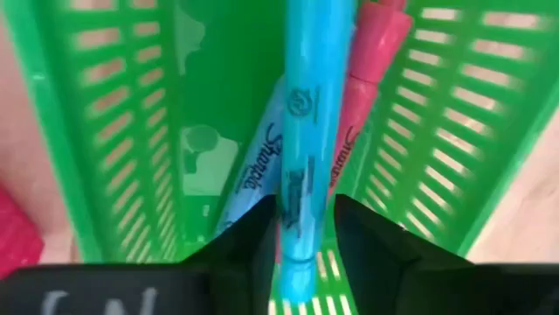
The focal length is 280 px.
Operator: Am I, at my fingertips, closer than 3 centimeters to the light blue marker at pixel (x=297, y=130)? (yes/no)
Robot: No.
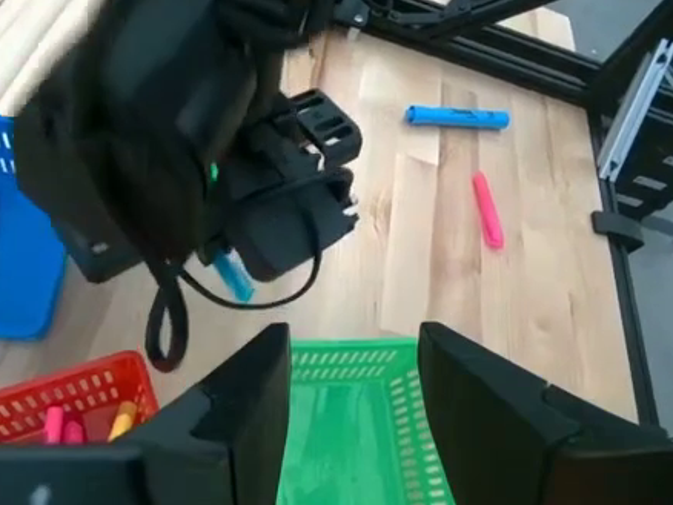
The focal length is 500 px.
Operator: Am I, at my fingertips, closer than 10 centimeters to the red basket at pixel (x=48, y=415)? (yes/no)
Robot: No.
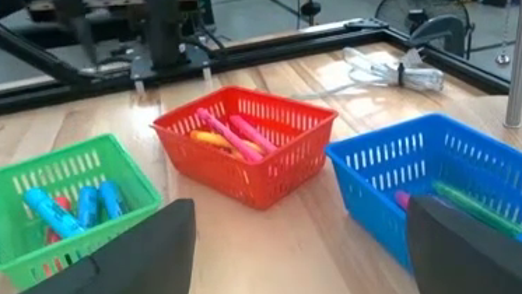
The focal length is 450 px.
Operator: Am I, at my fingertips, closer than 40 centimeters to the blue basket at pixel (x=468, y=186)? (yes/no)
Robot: Yes.
